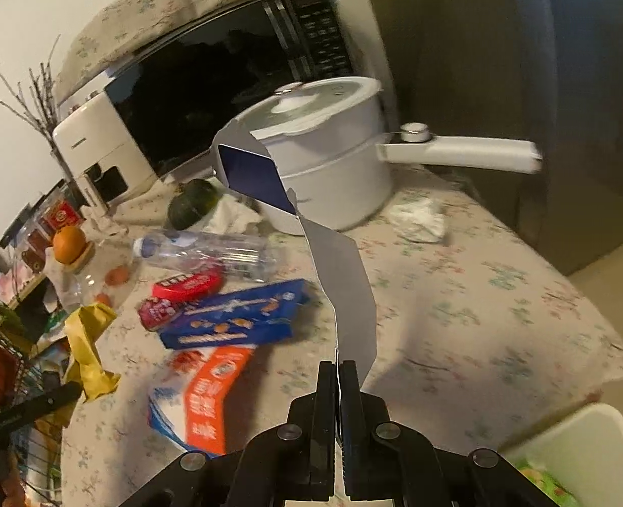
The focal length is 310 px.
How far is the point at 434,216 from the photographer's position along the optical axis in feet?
1.09

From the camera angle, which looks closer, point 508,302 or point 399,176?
point 508,302

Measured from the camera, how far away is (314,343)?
327mm

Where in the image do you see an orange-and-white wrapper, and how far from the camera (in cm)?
[209,400], 25.4 cm

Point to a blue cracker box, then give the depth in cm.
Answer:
(234, 319), 32.4 cm

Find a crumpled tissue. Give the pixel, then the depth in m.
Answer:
[419, 221], 0.345 m

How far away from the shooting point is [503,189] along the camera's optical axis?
48.8cm

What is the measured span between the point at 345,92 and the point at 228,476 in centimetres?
42.3

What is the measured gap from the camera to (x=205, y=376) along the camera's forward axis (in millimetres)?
287

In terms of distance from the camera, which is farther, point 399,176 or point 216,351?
point 399,176

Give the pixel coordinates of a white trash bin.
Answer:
[588, 481]

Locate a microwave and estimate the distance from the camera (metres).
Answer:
(234, 81), 0.493 metres

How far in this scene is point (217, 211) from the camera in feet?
1.48

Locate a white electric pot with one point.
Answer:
[330,162]

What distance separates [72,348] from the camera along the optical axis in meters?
0.22

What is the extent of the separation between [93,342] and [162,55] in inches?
18.89

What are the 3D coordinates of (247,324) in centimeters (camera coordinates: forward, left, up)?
(31.0, 6.7, -7.2)

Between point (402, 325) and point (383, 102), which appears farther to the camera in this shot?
point (383, 102)

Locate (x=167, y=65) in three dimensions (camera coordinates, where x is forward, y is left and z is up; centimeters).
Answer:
(44.2, 26.2, 34.2)

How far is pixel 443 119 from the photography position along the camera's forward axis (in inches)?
24.00

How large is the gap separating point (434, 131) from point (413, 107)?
10.8 cm

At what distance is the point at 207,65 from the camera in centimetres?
46.0

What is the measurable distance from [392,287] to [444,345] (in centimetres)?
9.6
